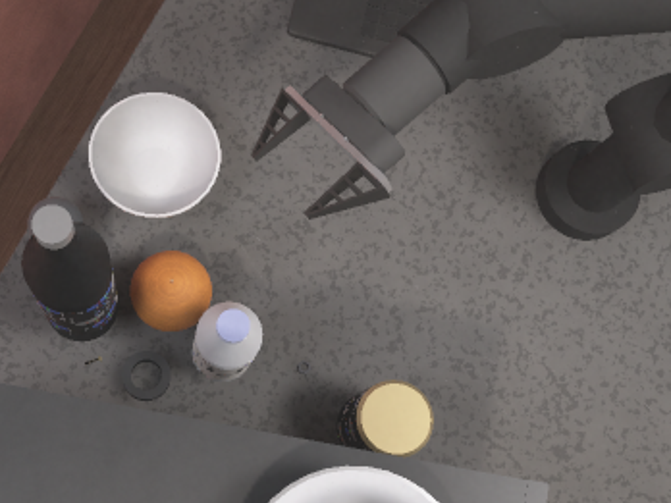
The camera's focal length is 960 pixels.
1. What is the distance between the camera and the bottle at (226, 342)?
860 millimeters.
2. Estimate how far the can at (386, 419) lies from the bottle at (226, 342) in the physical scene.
170 millimeters.
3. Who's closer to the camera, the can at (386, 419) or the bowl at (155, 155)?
The can.
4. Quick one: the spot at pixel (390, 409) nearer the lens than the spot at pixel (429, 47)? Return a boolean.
False
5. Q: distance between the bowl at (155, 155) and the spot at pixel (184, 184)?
46 millimeters.
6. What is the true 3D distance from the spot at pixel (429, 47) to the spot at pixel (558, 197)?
397 millimeters.
